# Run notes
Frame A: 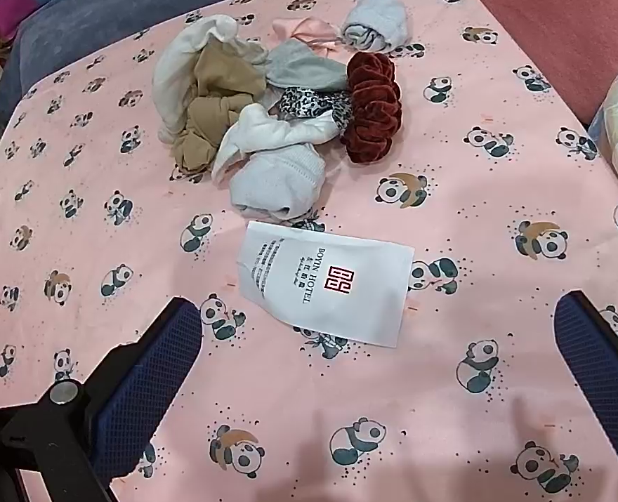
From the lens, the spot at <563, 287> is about 22.7 cm away.
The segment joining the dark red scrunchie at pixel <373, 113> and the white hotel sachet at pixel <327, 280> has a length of 11.2 cm.
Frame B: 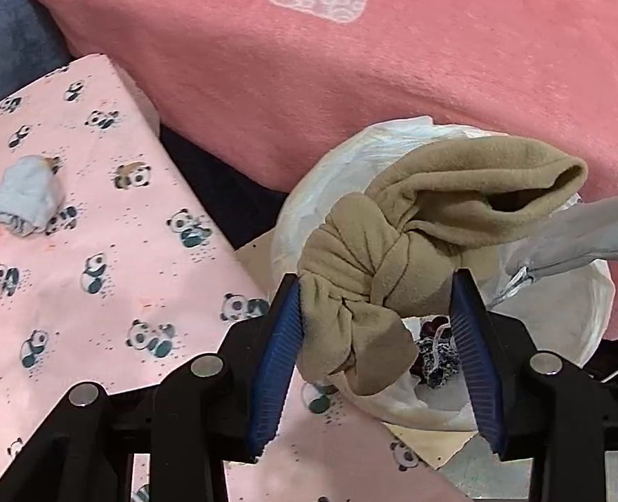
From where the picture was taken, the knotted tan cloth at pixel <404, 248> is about 10.6 cm away.
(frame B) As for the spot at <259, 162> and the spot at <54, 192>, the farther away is the spot at <259, 162>.
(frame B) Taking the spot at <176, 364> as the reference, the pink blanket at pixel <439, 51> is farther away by 8.4 cm.
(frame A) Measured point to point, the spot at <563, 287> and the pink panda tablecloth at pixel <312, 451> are 17.4 cm apart.
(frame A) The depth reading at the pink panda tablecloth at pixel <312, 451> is 22.6 cm.
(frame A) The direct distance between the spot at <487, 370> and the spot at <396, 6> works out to 31.8 cm.
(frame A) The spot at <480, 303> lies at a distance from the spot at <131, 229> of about 27.0 cm.
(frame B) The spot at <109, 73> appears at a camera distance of 41.2 cm.
